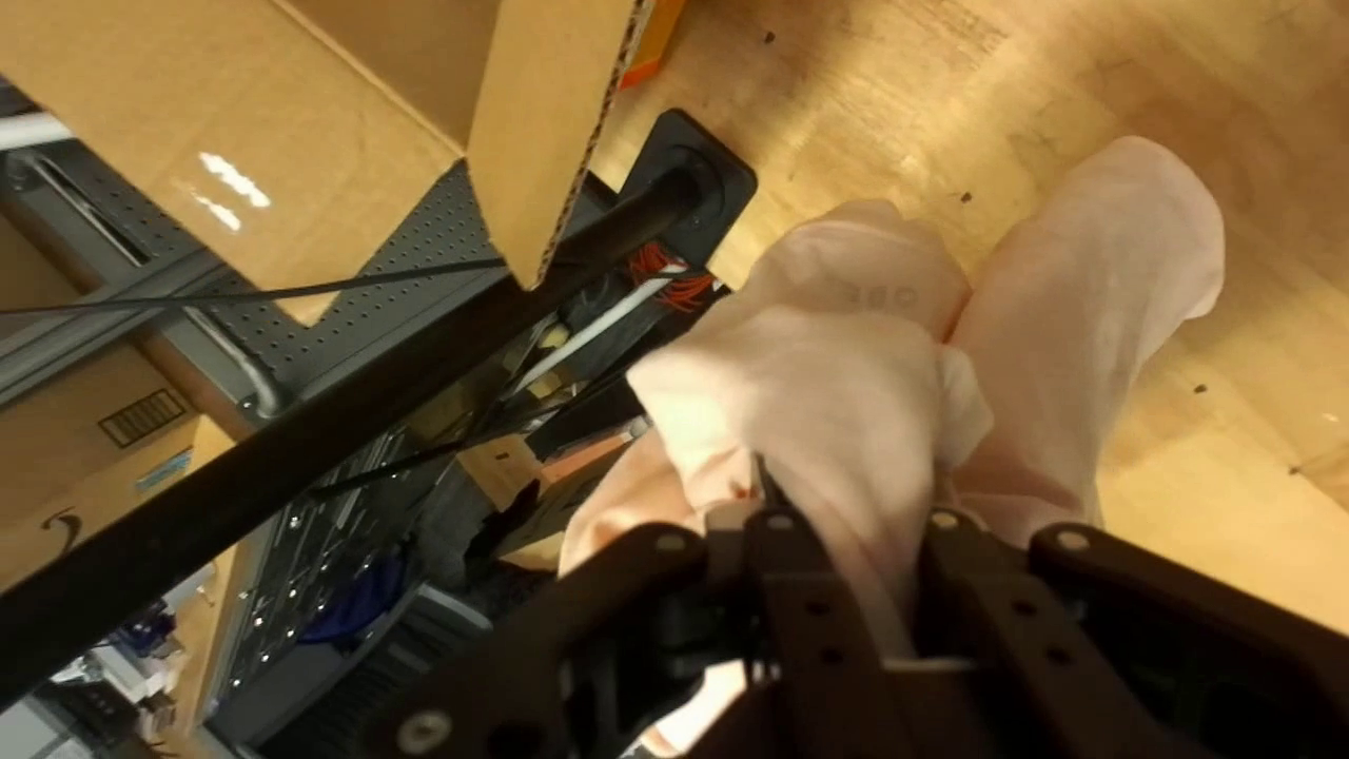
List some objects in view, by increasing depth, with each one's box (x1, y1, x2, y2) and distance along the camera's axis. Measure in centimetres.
black metal pole: [0, 169, 704, 711]; 22.2 cm
cardboard box: [0, 0, 639, 288]; 36.2 cm
cardboard box: [0, 216, 197, 590]; 80.3 cm
cardboard box: [497, 434, 631, 571]; 126.7 cm
red wire bundle: [628, 242, 716, 313]; 165.4 cm
blue cloth: [299, 553, 408, 644]; 267.2 cm

